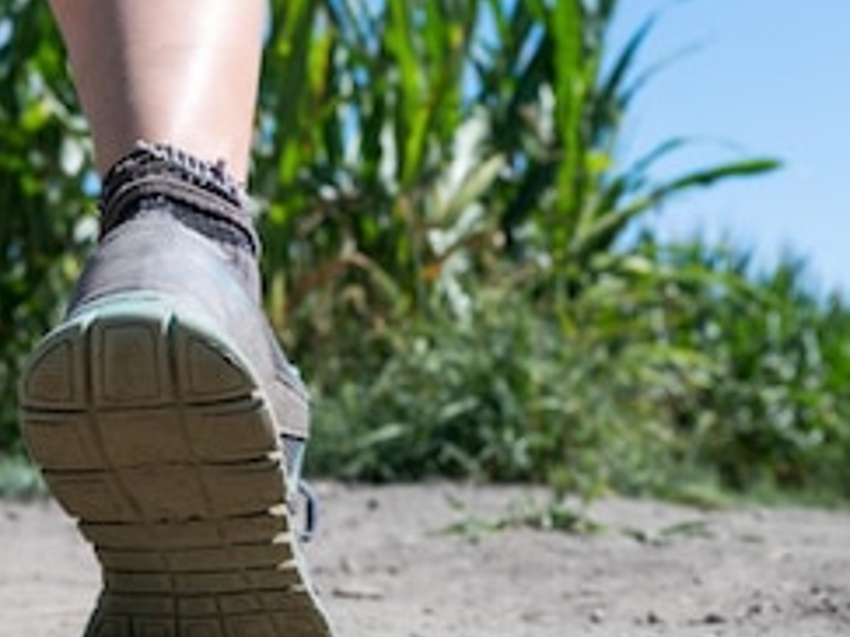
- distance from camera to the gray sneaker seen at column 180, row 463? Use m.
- 0.852 m.
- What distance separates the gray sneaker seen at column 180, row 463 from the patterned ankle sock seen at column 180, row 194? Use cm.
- 12.5 cm.
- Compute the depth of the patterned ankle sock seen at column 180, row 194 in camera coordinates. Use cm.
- 91.5 cm.
